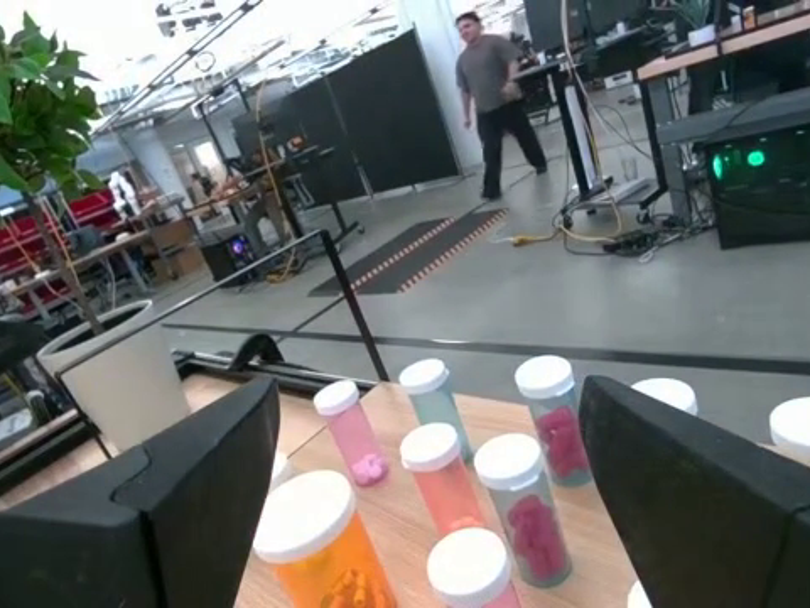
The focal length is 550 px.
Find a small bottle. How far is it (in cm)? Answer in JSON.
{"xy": [512, 473], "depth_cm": 20.8}
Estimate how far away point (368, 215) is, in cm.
583.9
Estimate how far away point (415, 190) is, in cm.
596.3
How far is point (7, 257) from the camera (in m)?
4.466
